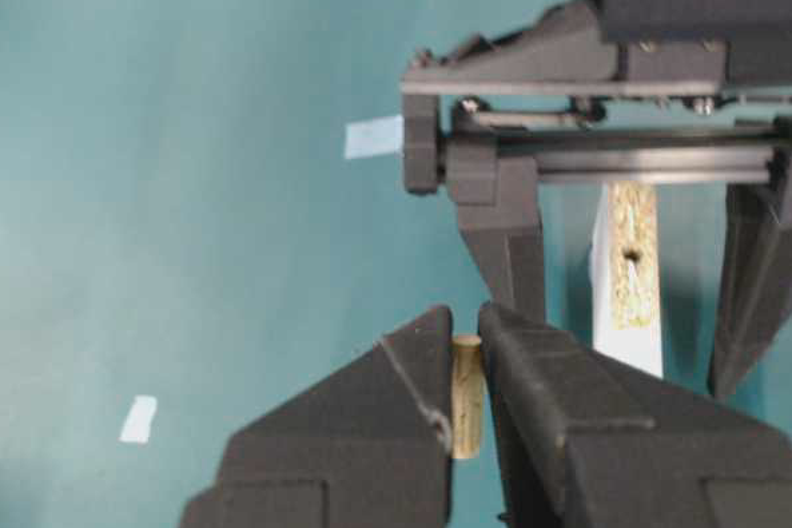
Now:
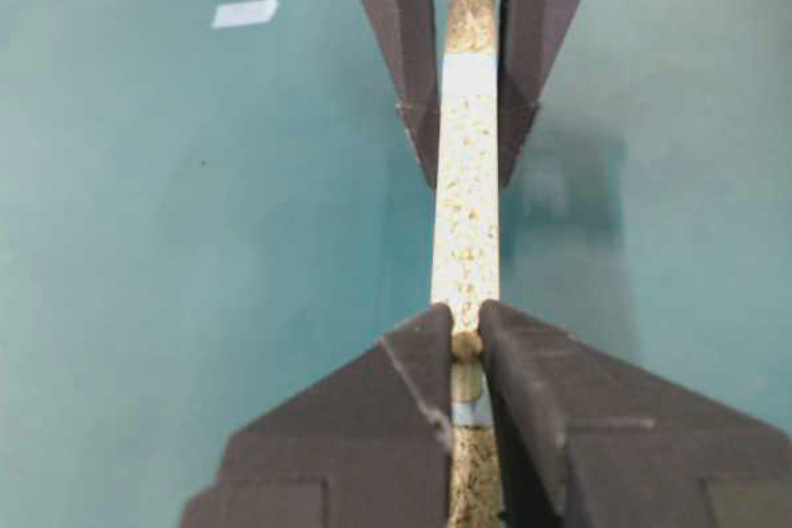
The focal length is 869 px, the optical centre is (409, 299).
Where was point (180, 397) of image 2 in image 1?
out of view
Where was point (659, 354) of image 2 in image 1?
out of view
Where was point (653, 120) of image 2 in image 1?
out of view
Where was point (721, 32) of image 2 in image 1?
out of view
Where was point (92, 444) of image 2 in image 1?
out of view
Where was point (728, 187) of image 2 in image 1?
out of view
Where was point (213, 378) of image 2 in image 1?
out of view
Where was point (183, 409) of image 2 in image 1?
out of view
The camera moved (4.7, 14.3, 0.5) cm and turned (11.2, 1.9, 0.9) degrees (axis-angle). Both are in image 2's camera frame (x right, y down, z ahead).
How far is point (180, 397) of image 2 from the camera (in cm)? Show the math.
Match in image 1: out of view, so can't triangulate
Estimated depth: about 26.3 cm
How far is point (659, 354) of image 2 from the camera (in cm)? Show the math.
Match in image 1: out of view, so can't triangulate
Estimated depth: about 25.4 cm
